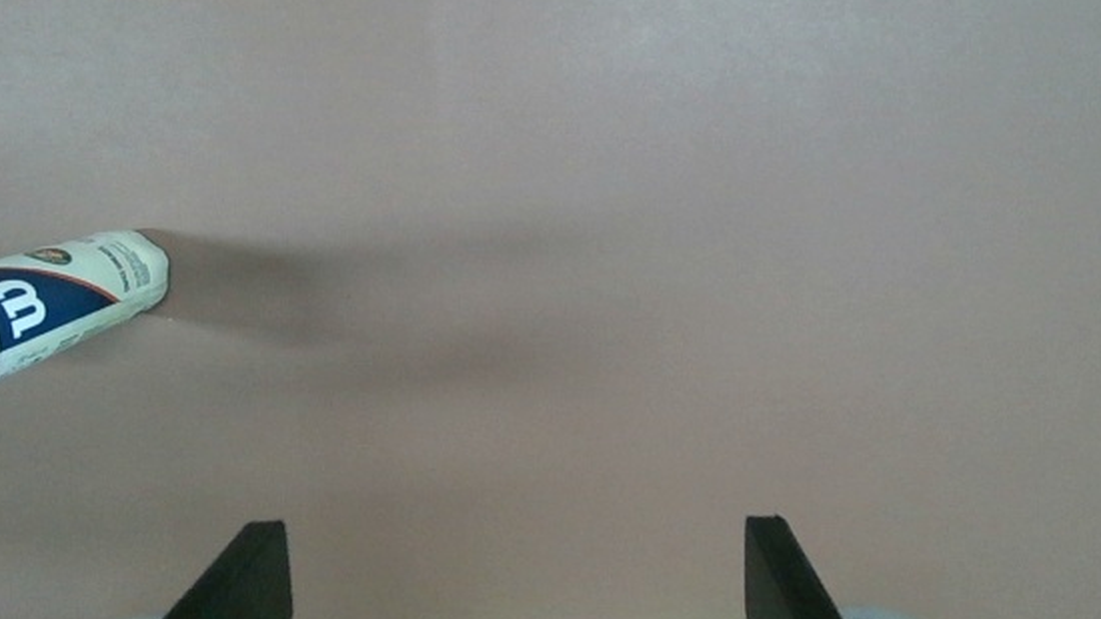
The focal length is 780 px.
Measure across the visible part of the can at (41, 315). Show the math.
Real span: about 7.0 cm
Edge pixels: (25, 254), (52, 352)
Span in the image = sqrt((52 - 25)^2 + (352 - 254)^2) = 102 px
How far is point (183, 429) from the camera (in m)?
0.69
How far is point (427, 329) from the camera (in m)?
0.66
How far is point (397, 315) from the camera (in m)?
0.66
